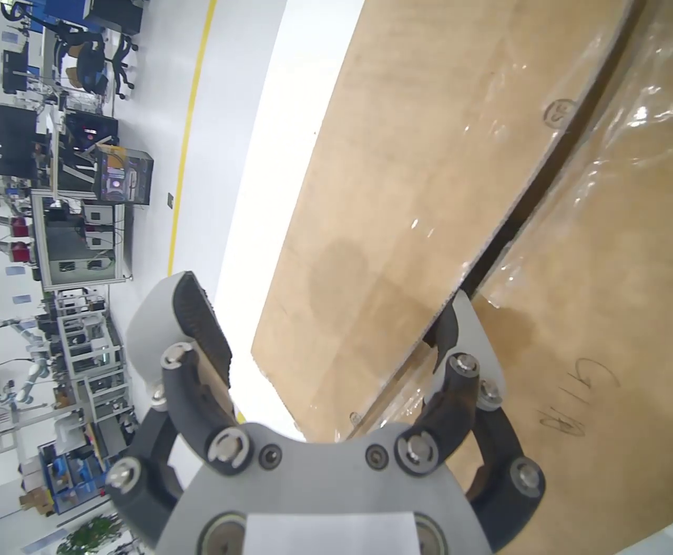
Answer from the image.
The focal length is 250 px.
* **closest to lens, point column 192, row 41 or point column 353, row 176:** point column 353, row 176
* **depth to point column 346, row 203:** 15.0 centimetres
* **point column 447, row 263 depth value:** 9.8 centimetres
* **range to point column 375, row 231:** 13.8 centimetres
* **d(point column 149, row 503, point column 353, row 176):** 15.9 centimetres
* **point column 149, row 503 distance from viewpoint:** 6.3 centimetres
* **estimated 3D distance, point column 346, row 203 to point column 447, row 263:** 7.4 centimetres
